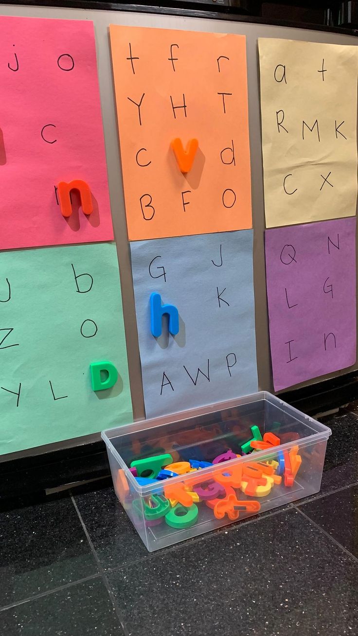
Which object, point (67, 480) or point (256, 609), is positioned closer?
point (256, 609)

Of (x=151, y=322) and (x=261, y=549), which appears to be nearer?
(x=261, y=549)

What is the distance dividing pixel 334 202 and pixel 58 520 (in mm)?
595

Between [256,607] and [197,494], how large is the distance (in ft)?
0.47

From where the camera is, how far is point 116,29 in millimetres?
518

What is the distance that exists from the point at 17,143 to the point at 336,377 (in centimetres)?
60

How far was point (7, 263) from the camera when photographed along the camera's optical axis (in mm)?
522

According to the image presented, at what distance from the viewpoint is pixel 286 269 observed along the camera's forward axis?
2.26 ft

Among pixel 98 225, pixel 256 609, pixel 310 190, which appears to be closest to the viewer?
pixel 256 609

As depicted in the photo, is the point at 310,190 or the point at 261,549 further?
the point at 310,190

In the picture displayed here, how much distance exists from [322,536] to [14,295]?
448mm

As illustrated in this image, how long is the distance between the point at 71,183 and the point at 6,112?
0.10m

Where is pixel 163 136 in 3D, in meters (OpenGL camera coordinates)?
(-0.02, 0.22, -0.56)

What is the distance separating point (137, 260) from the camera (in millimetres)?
582

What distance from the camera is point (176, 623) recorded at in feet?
1.39

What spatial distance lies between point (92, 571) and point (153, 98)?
1.77 ft

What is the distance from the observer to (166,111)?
56cm

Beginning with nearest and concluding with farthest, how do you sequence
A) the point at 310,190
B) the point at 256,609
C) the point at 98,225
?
1. the point at 256,609
2. the point at 98,225
3. the point at 310,190

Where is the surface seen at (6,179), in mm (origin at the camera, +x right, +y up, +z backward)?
(-189, 151, -502)

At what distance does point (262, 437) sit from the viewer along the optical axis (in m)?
0.71

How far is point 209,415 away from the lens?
0.67 m

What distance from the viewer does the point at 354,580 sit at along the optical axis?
460 millimetres

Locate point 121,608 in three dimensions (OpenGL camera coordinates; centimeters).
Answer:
(-5, -28, -44)
